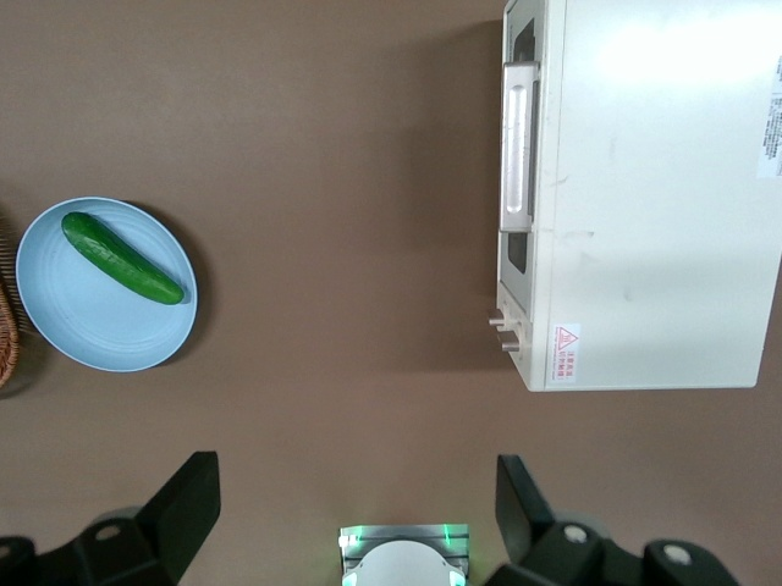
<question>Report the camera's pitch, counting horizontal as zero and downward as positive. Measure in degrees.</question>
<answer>Approximately 75°</answer>
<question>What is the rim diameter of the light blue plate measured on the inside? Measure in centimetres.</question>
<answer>Approximately 21.2 centimeters</answer>
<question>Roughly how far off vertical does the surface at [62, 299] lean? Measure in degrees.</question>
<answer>Approximately 74°</answer>
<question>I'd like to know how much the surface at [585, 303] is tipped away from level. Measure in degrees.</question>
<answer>Approximately 1°</answer>
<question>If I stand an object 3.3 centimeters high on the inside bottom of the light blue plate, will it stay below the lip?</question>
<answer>No</answer>
